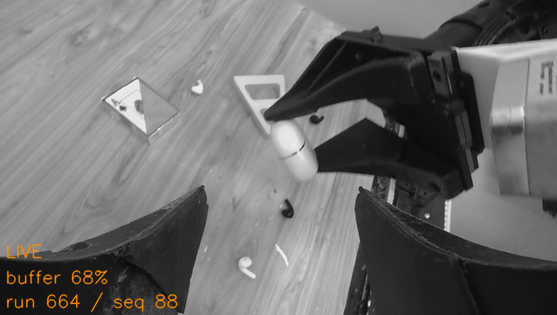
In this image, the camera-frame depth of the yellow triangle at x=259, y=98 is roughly 20.2 inches.
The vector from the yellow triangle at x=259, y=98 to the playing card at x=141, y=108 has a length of 7.7 inches.
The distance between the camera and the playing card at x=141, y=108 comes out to 16.5 inches.
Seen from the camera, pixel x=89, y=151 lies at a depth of 15.4 inches.
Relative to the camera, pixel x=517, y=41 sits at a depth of 6.2 inches.
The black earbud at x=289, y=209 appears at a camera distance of 16.8 inches.
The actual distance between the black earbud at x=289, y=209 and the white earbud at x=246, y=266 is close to 4.0 inches.
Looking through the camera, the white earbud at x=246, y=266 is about 14.9 inches away.
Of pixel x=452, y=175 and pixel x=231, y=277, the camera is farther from pixel x=231, y=277.
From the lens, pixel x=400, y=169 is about 7.4 inches away.
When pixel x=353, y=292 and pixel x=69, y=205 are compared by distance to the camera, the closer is pixel x=69, y=205.
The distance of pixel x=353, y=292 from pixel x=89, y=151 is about 16.9 inches.
